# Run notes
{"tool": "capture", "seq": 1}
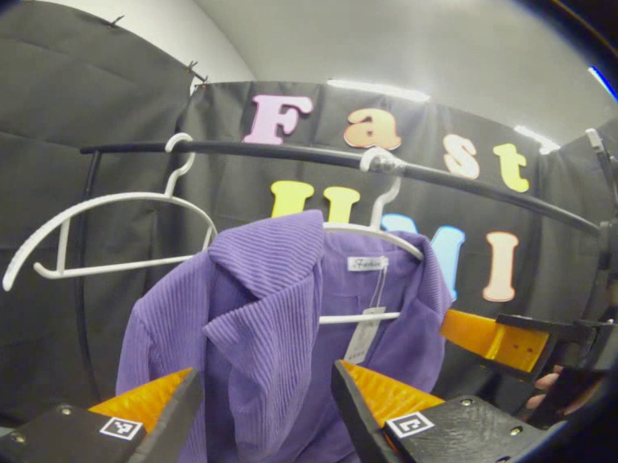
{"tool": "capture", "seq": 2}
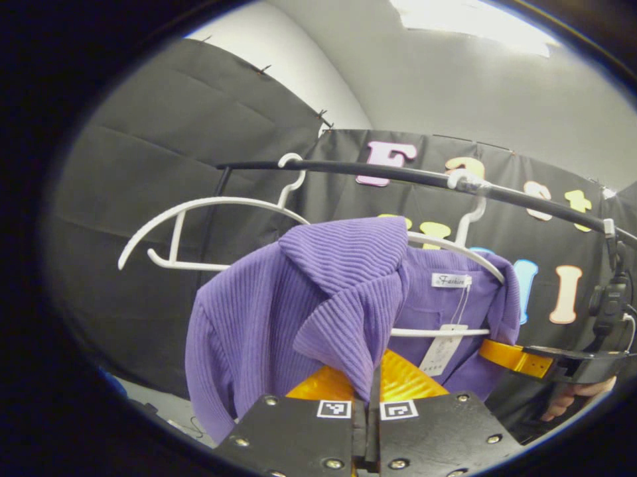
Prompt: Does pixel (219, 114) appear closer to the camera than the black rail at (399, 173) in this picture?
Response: no

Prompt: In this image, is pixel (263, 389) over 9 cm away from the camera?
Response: yes

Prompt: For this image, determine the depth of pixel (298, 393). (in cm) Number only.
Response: 7.8

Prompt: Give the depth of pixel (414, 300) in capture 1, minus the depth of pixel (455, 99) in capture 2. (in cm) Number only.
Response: -129.6

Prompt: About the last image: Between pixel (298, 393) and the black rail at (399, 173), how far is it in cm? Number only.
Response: 25.4

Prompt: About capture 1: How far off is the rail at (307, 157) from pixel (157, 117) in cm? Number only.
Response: 111.6

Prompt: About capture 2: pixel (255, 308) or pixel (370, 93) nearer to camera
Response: pixel (255, 308)

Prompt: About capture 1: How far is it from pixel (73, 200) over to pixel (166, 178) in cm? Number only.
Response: 49.6

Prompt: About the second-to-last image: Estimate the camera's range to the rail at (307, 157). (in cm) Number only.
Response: 29.2

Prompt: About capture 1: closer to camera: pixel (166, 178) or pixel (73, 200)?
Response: pixel (73, 200)

